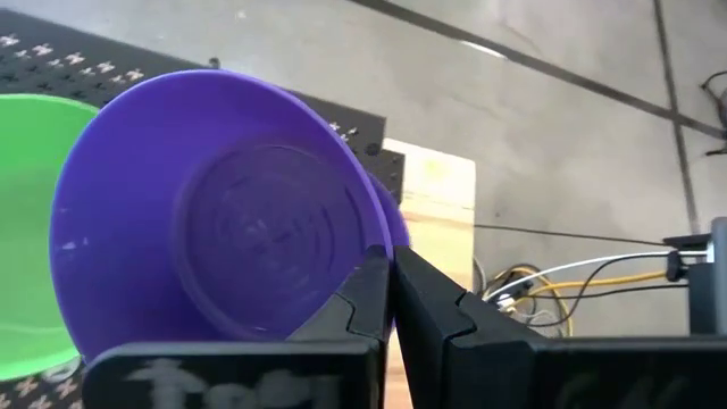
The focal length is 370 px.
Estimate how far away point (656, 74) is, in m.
2.231
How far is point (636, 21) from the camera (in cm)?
229.5
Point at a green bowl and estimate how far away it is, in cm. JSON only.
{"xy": [43, 120], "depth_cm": 17.5}
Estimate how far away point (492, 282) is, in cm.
143.4
